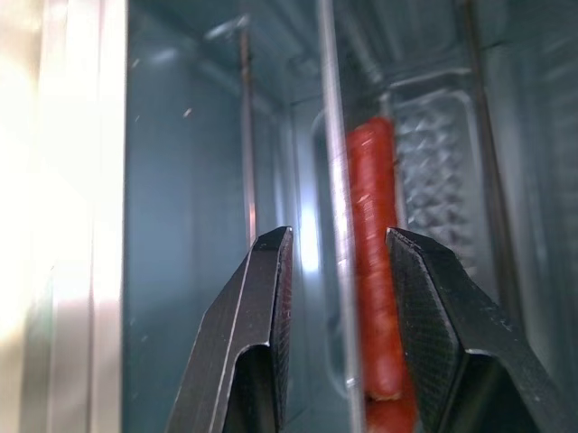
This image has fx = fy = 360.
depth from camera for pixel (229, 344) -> About 0.060m.
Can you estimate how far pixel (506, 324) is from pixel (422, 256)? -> About 0.019m.
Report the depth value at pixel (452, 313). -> About 0.063m.
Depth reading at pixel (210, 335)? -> About 0.063m.
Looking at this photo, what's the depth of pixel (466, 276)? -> About 0.072m.
